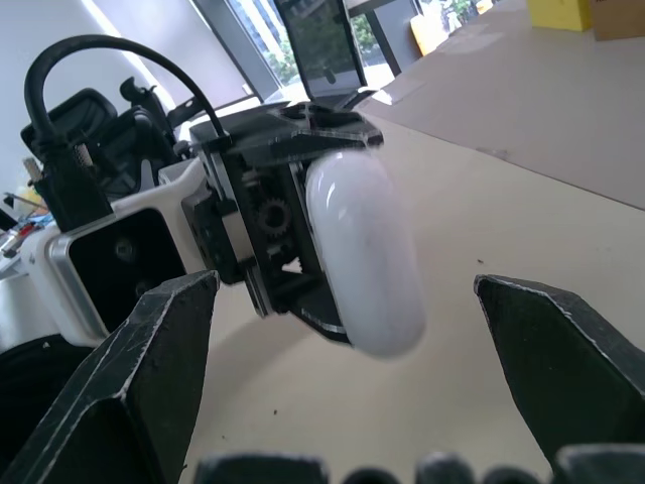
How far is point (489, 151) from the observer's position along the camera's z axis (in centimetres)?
35.4

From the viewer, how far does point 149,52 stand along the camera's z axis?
0.178m

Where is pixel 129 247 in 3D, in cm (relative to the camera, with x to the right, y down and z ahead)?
(-7.4, 0.2, 14.9)

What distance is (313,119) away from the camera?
5.10 inches

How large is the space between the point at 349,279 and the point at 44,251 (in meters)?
0.108

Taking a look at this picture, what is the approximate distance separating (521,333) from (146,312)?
7.6 centimetres

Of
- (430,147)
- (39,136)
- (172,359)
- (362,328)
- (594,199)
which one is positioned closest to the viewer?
(172,359)

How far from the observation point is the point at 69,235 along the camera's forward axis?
0.136 meters

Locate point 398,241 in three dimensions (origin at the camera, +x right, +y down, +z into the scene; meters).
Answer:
(0.017, 0.000, 0.092)

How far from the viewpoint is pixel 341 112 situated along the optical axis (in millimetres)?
138

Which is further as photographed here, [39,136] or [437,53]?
[437,53]

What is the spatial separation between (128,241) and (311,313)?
0.246 feet

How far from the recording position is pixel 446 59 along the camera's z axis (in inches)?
22.56

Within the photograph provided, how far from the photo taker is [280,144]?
4.91 inches

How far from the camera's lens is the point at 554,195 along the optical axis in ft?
0.904

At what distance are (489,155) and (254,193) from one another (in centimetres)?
27.1

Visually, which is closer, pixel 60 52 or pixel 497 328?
pixel 497 328

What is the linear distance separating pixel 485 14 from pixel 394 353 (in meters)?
0.697

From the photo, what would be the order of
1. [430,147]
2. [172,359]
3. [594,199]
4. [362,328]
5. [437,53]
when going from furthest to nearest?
[437,53] → [430,147] → [594,199] → [362,328] → [172,359]

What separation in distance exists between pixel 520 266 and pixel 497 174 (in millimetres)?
107

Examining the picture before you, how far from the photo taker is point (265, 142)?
0.129m

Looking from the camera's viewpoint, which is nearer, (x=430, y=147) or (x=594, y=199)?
(x=594, y=199)

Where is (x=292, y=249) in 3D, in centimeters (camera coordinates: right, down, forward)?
(-1.3, 0.3, 16.4)
